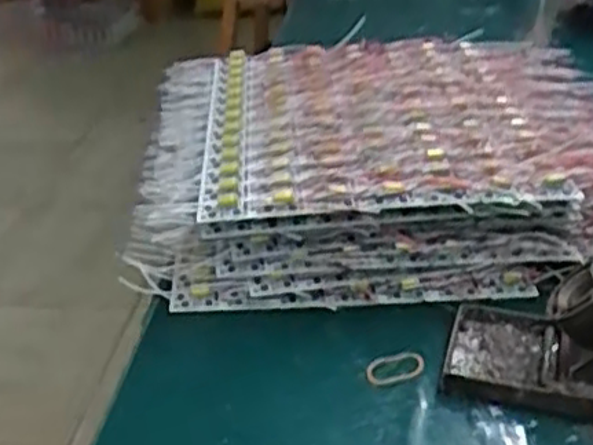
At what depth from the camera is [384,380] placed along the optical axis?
1.541 feet

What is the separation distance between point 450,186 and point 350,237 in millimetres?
70

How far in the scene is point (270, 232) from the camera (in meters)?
0.514

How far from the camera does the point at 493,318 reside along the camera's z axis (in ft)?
1.645

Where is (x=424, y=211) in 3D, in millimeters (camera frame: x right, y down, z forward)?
(78, -7, 500)

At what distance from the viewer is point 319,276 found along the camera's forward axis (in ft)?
1.740

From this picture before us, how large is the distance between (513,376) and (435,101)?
0.219 m

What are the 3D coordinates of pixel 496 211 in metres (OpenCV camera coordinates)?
(0.124, -0.007, 0.511)

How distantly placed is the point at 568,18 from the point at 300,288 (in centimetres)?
65.1

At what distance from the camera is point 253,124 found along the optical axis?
56.7 cm

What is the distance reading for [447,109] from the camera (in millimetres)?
583

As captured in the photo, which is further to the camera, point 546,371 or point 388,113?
point 388,113

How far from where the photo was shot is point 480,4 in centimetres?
112.7

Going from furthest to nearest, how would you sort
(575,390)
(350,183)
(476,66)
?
(476,66) > (350,183) > (575,390)

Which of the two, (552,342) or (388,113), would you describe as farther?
(388,113)

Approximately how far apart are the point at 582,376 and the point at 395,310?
0.128 metres

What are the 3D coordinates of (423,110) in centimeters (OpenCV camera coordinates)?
(9.0, -7.9, 58.5)

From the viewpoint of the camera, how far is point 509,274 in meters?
0.536

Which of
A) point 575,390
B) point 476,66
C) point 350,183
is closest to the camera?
point 575,390

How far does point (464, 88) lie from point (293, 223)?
193mm

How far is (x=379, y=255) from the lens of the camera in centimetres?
52.8

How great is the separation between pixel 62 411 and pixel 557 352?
1237 millimetres

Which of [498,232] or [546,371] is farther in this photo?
[498,232]
